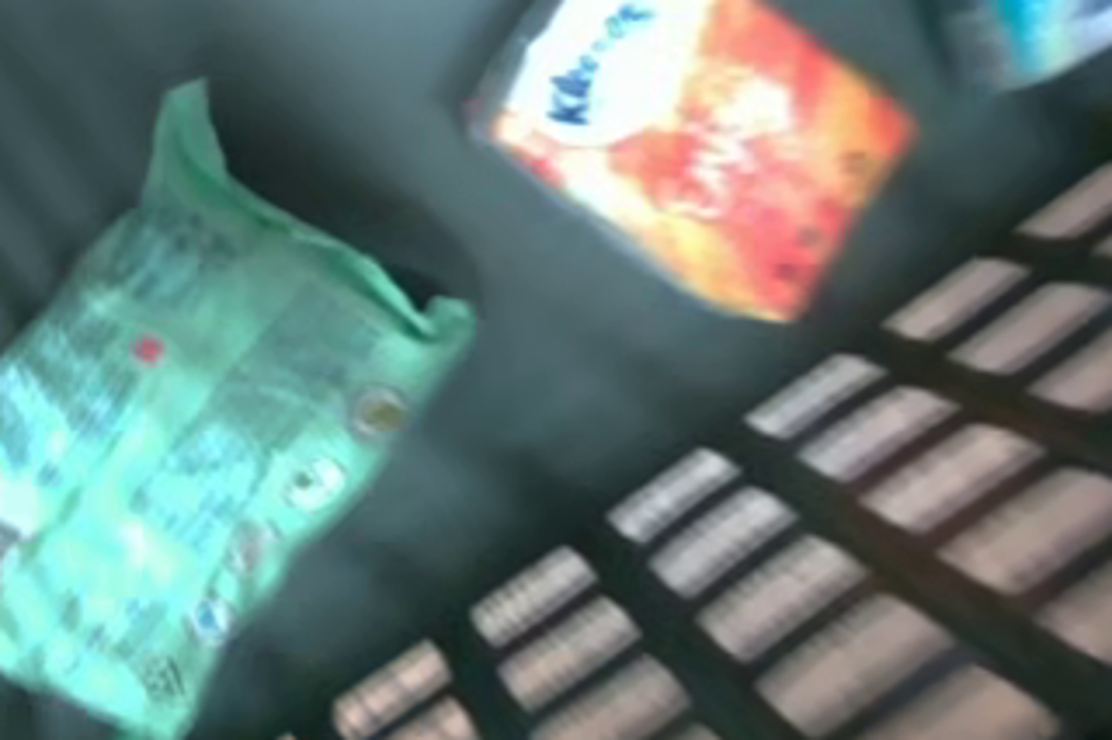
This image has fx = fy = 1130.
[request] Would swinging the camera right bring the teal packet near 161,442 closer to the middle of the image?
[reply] no
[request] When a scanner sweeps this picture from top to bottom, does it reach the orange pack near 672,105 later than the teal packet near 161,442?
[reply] no
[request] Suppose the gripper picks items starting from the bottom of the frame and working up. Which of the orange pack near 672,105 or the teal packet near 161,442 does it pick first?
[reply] the teal packet
